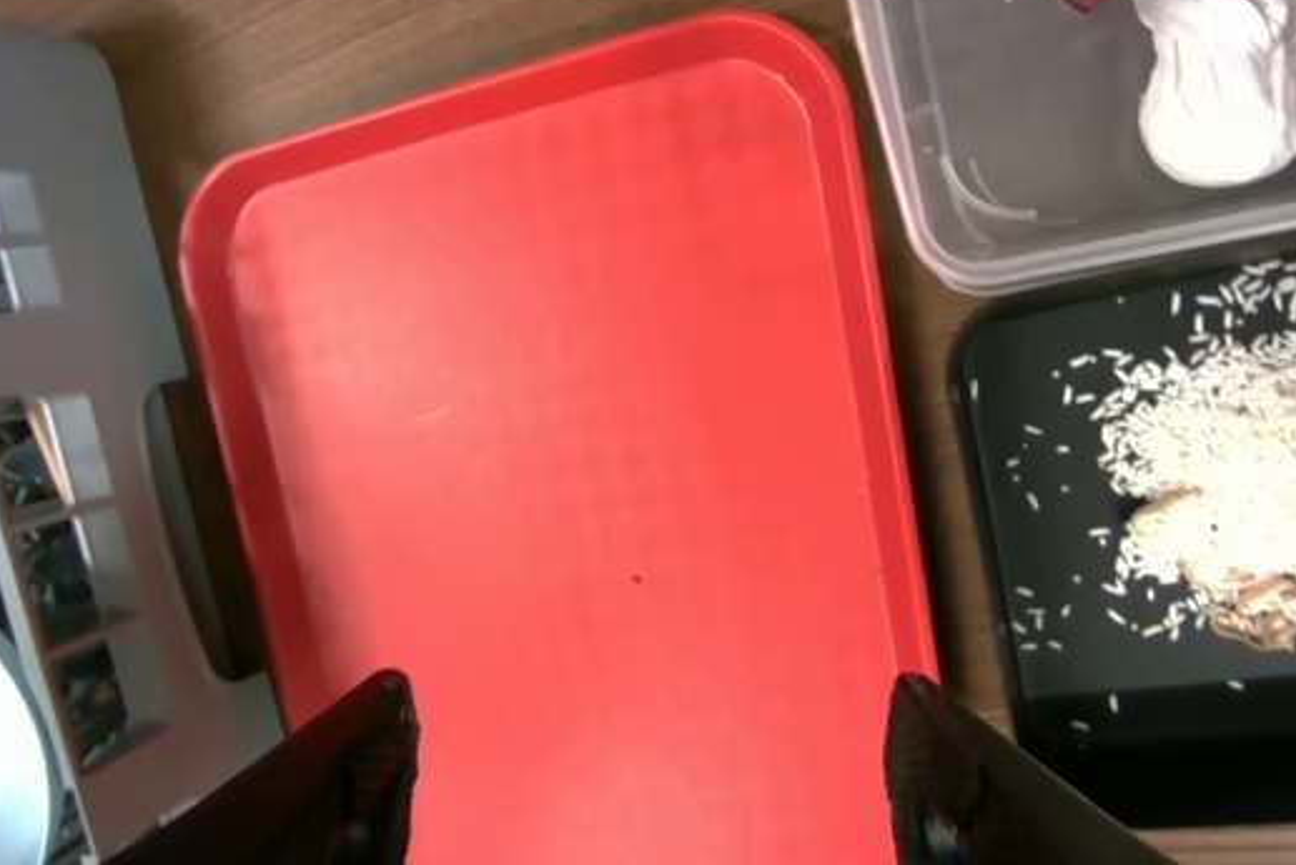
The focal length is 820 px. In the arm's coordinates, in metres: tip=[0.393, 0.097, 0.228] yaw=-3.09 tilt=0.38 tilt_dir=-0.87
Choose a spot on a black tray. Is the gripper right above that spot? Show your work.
Black tray: at (1212, 753)
Going straight down, the gripper lands at: (793, 429)
Error right in the picture ≈ 0.154 m
Error up in the picture ≈ -0.112 m
Picture right, in the arm's axes = (cos(yaw), sin(yaw)) = (cos(-3.09), sin(-3.09)) = (-0.999, -0.052)
Picture up, in the arm's axes = (-sin(yaw), cos(yaw)) = (0.052, -0.999)
Move = error right × picture right + error up × picture up = 0.154 × (-0.999, -0.052) + (-0.112) × (0.052, -0.999) = (-0.160, 0.104) m
New position = tip + move = (0.393, 0.097) + (-0.160, 0.104) = (0.233, 0.201) m
Length of the move = √((-0.160)² + 0.104²) = 0.191 m
Lined up (within 0.02 m)? 0.191 ≥ 0.02, so no
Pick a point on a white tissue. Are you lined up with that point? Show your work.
White tissue: at (1244, 33)
Going straight down, the gripper lands at: (793, 429)
Error right in the picture ≈ 0.128 m
Error up in the picture ≈ 0.127 m
Picture right, in the arm's axes = (cos(yaw), sin(yaw)) = (cos(-3.09), sin(-3.09)) = (-0.999, -0.052)
Picture up, in the arm's axes = (-sin(yaw), cos(yaw)) = (0.052, -0.999)
Move = error right × picture right + error up × picture up = 0.128 × (-0.999, -0.052) + 0.127 × (0.052, -0.999) = (-0.121, -0.134) m
New position = tip + move = (0.393, 0.097) + (-0.121, -0.134) = (0.272, -0.037) m
Length of the move = √((-0.121)² + (-0.134)²) = 0.181 m
Lined up (within 0.02 m)? 0.181 ≥ 0.02, so no
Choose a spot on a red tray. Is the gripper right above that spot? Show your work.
Red tray: at (532, 279)
Going straight down, the gripper lands at: (793, 429)
Error right in the picture ≈ -0.110 m
Error up in the picture ≈ 0.058 m
Picture right, in the arm's axes = (cos(yaw), sin(yaw)) = (cos(-3.09), sin(-3.09)) = (-0.999, -0.052)
Picture up, in the arm's axes = (-sin(yaw), cos(yaw)) = (0.052, -0.999)
Move = error right × picture right + error up × picture up = -0.110 × (-0.999, -0.052) + 0.058 × (0.052, -0.999) = (0.113, -0.052) m
New position = tip + move = (0.393, 0.097) + (0.113, -0.052) = (0.506, 0.045) m
Length of the move = √(0.113² + (-0.052)²) = 0.124 m
Lined up (within 0.02 m)? 0.124 ≥ 0.02, so no
